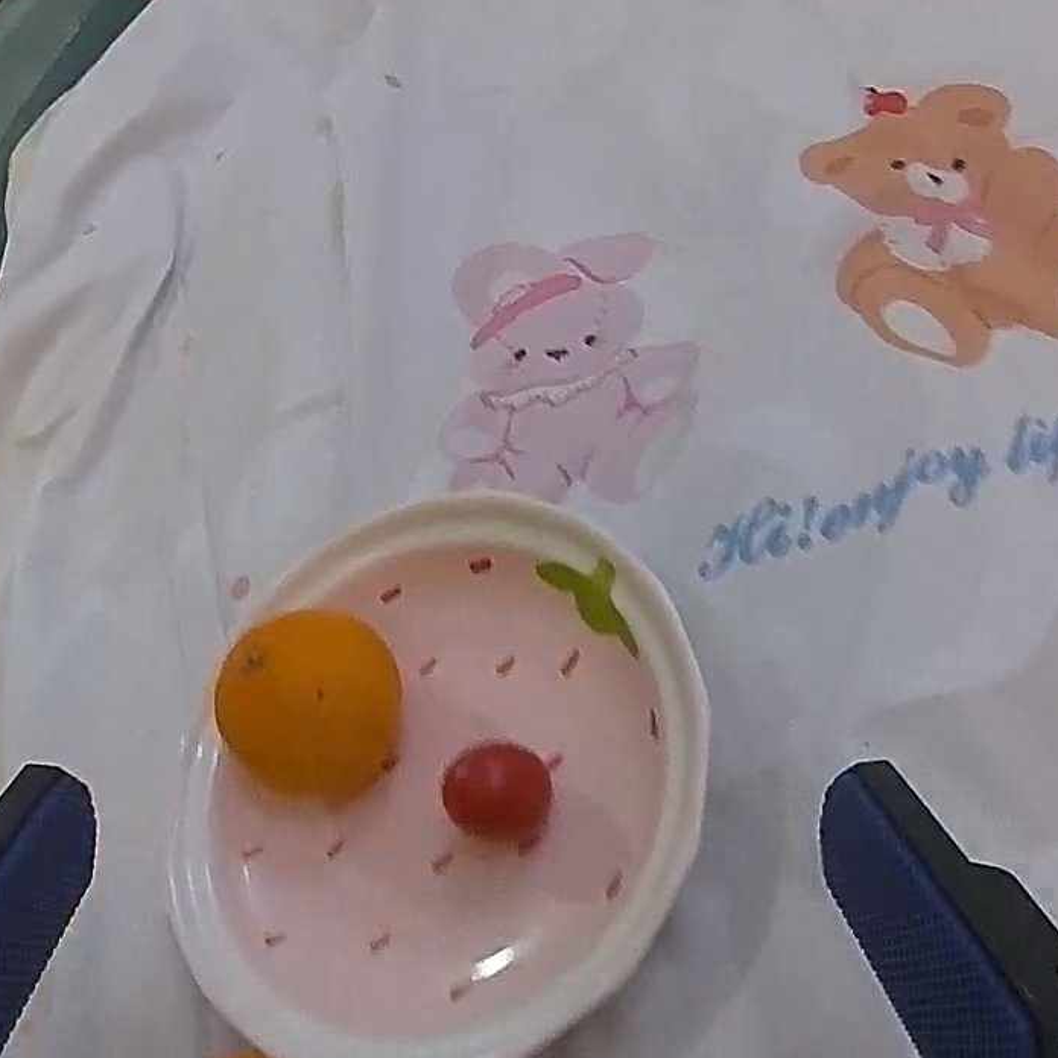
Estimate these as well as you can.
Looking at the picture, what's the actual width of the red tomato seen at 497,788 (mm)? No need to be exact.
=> Probably around 33 millimeters.
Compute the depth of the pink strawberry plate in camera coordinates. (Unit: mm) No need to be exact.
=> 281 millimeters or so.
